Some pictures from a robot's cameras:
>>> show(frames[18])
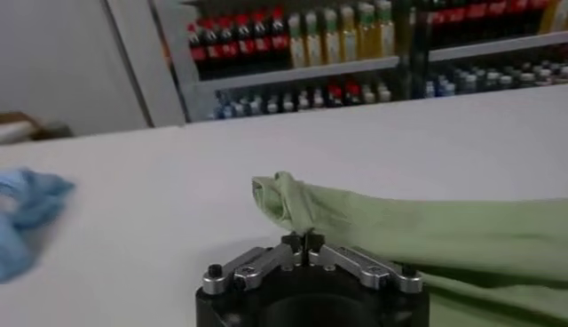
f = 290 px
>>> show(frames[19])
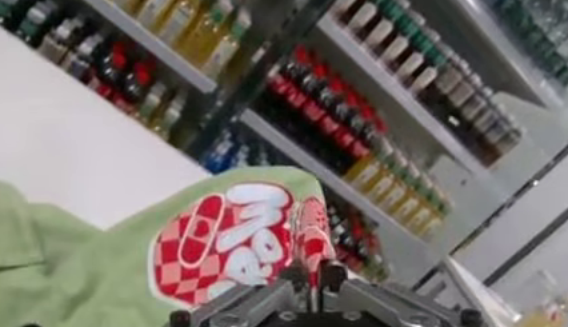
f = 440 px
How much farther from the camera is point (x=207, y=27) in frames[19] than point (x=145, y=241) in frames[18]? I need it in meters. 0.89 meters
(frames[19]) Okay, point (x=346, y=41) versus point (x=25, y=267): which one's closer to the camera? Point (x=25, y=267)
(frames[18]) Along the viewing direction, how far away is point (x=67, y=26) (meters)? About 1.81 meters
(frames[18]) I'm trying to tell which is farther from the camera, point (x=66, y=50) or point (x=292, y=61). Point (x=66, y=50)
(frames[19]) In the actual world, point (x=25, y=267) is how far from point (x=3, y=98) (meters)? About 0.19 meters
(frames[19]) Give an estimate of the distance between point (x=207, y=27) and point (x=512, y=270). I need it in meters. About 2.37 meters
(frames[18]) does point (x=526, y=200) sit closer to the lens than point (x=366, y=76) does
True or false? True
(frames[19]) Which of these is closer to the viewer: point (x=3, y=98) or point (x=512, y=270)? Point (x=3, y=98)
